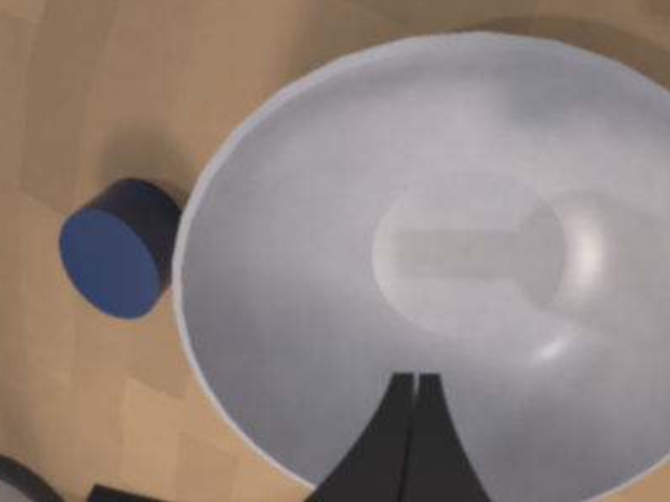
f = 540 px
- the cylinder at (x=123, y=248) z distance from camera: 7.9 inches
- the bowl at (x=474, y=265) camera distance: 8.0 inches
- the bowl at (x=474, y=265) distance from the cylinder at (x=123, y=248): 5.5 inches
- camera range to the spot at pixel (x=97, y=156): 8.7 inches
